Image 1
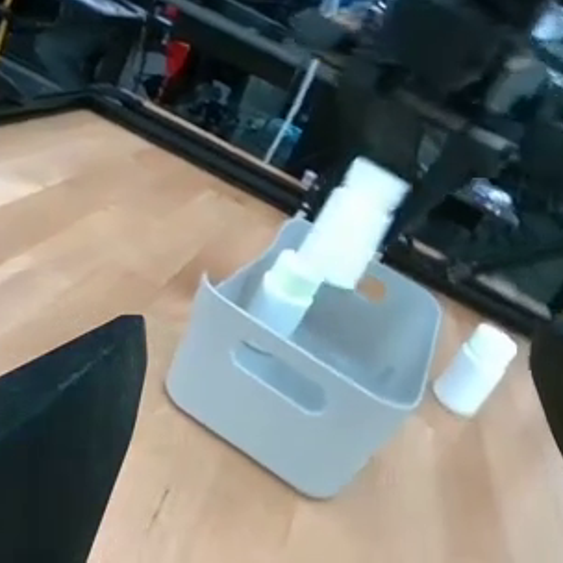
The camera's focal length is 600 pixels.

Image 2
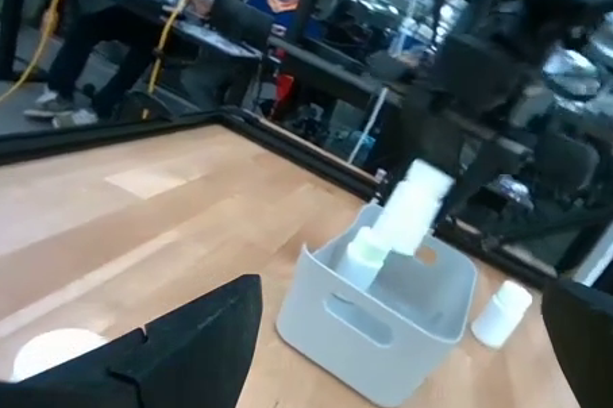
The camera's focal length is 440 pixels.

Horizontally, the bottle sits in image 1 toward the right.
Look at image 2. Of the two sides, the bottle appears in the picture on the right.
